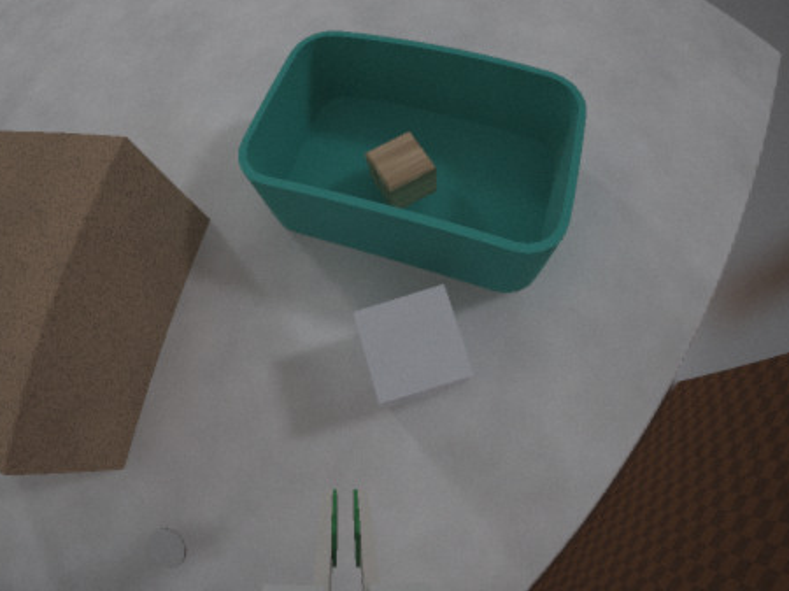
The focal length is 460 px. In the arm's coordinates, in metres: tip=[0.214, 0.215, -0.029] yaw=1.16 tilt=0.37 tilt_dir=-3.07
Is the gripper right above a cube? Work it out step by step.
Cube: at (412, 346)
Spot straight below the gripper: (369, 482)
Gap right in the picture: about 0.024 m
Gap up in the picture: about 0.060 m
Picture right, in the arm's axes = (cos(yaw), sin(yaw)) = (cos(1.16), sin(1.16)) = (0.399, 0.917)
Picture up, in the arm's axes = (-sin(yaw), cos(yaw)) = (-0.917, 0.399)
Move = gap right * picture right + gap up * picture up = 0.024 * (0.399, 0.917) + 0.060 * (-0.917, 0.399) = (-0.045, 0.046) m
Target = tip + move = (0.214, 0.215) + (-0.045, 0.046) = (0.169, 0.261) m
Distance to move = sqrt((-0.045)^2 + 0.046^2) = 0.064 m
Lined up (within 0.02 m)? 0.064 >= 0.02, so no
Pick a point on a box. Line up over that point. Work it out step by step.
Box: at (48, 299)
Spot straight below the gripper: (369, 482)
Gap right in the picture: about -0.121 m
Gap up in the picture: about 0.075 m
Picture right, in the arm's axes = (cos(yaw), sin(yaw)) = (cos(1.16), sin(1.16)) = (0.399, 0.917)
Picture up, in the arm's axes = (-sin(yaw), cos(yaw)) = (-0.917, 0.399)
Move = gap right * picture right + gap up * picture up = -0.121 * (0.399, 0.917) + 0.075 * (-0.917, 0.399) = (-0.117, -0.081) m
Target = tip + move = (0.214, 0.215) + (-0.117, -0.081) = (0.097, 0.134) m
Distance to move = sqrt((-0.117)^2 + (-0.081)^2) = 0.142 m
Already lined up (within 0.02 m)? 0.142 >= 0.02, so no
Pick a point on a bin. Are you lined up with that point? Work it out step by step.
Bin: at (458, 123)
Spot straight below the gripper: (369, 482)
Gap right in the picture: about 0.060 m
Gap up in the picture: about 0.197 m
Picture right, in the arm's axes = (cos(yaw), sin(yaw)) = (cos(1.16), sin(1.16)) = (0.399, 0.917)
Picture up, in the arm's axes = (-sin(yaw), cos(yaw)) = (-0.917, 0.399)
Move = gap right * picture right + gap up * picture up = 0.060 * (0.399, 0.917) + 0.197 * (-0.917, 0.399) = (-0.157, 0.134) m
Target = tip + move = (0.214, 0.215) + (-0.157, 0.134) = (0.057, 0.349) m
Distance to move = sqrt((-0.157)^2 + 0.134^2) = 0.206 m
Lined up (within 0.02 m)? 0.206 >= 0.02, so no
